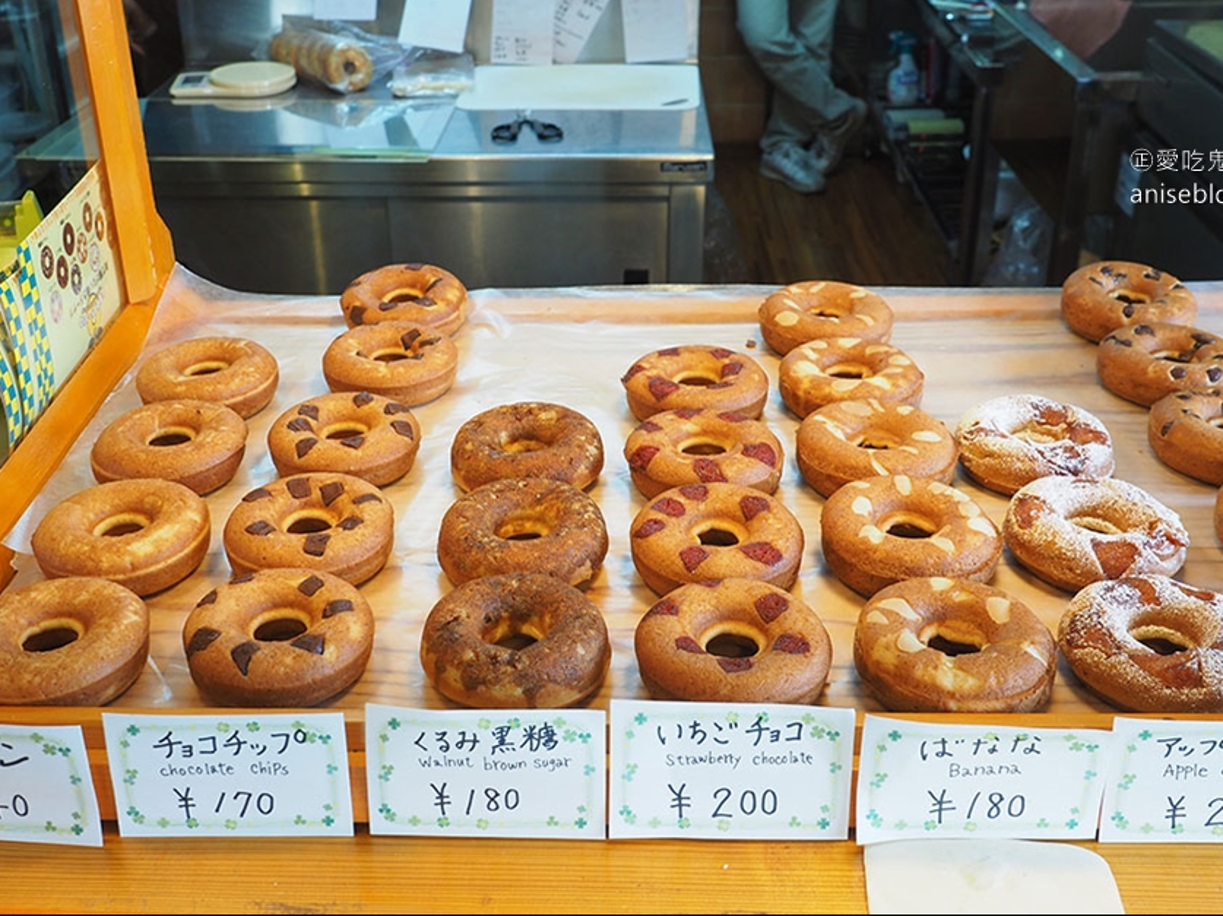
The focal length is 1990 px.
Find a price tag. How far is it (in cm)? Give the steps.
Position in the image: (979, 782)
Endpoints: (856, 782), (1102, 782)
Size in pixels = 1102 - 856 = 246 px
True size ≈ 9.1 cm
Depth = focal length · true size / size in pixels = 1990 · 9.1 / 246 = 73.6 cm
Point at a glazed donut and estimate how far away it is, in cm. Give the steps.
Position in the image: (953, 649)
Endpoints: (852, 634), (1054, 663)
Size in pixels = √((1054 - 852)² + (663 - 634)²) = 204 px
True size ≈ 8.3 cm
Depth = focal length · true size / size in pixels = 1990 · 8.3 / 204 = 81.0 cm
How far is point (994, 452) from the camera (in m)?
1.012
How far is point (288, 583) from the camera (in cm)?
88.0
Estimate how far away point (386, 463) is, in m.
1.013
